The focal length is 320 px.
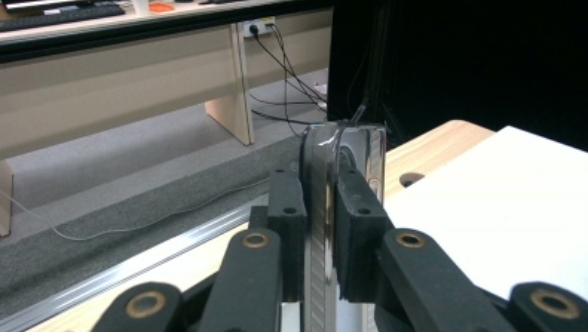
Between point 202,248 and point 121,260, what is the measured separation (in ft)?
3.315

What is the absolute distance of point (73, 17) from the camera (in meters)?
1.262

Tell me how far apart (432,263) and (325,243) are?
3.8cm

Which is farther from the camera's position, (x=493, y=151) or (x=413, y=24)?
(x=413, y=24)

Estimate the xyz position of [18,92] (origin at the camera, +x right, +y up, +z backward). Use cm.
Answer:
(-101.2, 27.0, -114.1)

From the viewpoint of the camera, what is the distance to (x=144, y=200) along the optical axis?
4.919 feet

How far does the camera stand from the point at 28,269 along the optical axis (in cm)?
119.1

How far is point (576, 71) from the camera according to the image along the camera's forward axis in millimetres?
934

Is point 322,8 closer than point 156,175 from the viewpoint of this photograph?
Yes

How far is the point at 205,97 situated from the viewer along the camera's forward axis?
1.584 m

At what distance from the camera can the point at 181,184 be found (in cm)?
158.9

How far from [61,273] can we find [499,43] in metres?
1.748

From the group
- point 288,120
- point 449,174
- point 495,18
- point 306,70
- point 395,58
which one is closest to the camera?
point 449,174

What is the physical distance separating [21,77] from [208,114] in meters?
1.162

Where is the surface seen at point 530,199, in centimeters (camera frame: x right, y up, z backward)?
(32.3, -4.6, -44.4)

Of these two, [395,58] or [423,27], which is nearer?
[423,27]

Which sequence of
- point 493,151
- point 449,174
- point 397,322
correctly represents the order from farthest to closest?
1. point 493,151
2. point 449,174
3. point 397,322

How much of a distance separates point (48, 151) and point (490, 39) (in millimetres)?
2318

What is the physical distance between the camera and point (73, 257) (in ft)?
4.042

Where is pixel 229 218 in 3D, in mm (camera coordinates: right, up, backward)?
(-279, -227, -1375)

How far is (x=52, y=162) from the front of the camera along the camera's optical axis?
180.1 cm

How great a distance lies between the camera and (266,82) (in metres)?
1.736

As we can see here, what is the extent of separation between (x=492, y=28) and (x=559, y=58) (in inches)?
8.44
